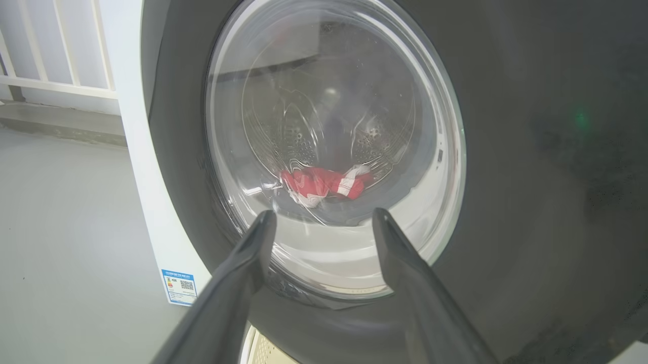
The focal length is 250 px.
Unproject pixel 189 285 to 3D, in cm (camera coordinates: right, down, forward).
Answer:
(-28.9, 23.4, 51.7)

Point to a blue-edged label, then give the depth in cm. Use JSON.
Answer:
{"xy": [180, 286], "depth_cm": 52.3}

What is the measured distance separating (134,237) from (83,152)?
0.648m

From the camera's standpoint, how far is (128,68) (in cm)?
30.1

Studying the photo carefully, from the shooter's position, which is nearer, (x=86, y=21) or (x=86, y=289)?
(x=86, y=289)

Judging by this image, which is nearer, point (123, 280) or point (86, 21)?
point (123, 280)

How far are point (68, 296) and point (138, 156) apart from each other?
1.552 feet

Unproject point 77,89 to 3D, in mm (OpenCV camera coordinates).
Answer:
(-1064, -380, 995)

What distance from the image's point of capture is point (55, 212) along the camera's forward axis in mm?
747

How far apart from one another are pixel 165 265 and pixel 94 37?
3.328ft

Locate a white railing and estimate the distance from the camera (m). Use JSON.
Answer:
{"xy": [56, 86], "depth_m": 0.985}

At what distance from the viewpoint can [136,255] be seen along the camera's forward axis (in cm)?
68.2

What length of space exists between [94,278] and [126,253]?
0.097 m

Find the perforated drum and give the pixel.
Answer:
[299, 141]

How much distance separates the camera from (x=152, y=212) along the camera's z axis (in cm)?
42.5

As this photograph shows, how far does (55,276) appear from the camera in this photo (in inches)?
22.40

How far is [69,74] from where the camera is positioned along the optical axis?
964 mm

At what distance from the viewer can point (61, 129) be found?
3.342 feet

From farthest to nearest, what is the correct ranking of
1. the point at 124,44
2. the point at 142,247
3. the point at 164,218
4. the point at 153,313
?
the point at 142,247
the point at 153,313
the point at 164,218
the point at 124,44

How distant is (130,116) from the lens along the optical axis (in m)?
0.335
